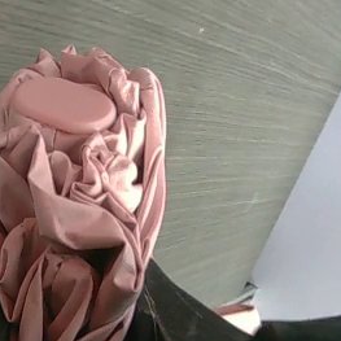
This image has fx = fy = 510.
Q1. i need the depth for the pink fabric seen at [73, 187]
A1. Around 95mm.

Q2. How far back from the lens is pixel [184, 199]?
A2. I'd say 428mm.

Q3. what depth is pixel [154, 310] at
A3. Around 92mm.

